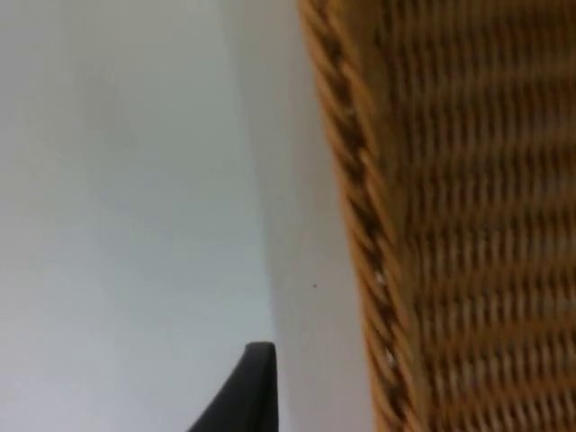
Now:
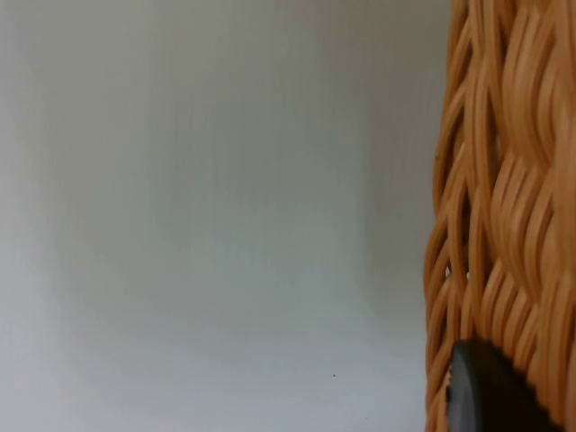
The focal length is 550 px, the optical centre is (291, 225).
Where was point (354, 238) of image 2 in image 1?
out of view
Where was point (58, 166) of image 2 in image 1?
out of view
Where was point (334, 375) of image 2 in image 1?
out of view
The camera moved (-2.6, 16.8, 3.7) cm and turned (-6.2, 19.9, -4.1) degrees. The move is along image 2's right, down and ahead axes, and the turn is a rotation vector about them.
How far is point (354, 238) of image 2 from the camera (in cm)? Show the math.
In image 1: out of view, so can't triangulate
Estimated depth ≈ 26.1 cm
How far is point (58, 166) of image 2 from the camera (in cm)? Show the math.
In image 1: out of view, so can't triangulate
Estimated depth ≈ 19.8 cm
